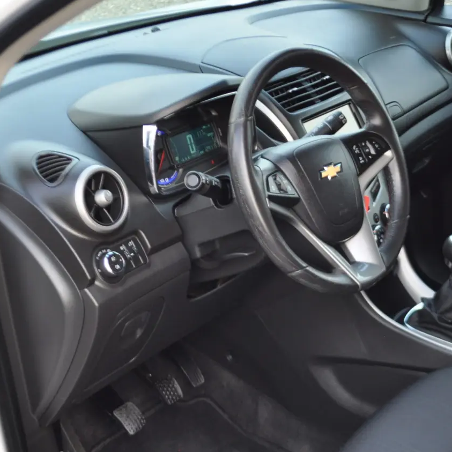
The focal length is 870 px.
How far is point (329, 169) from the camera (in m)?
1.260
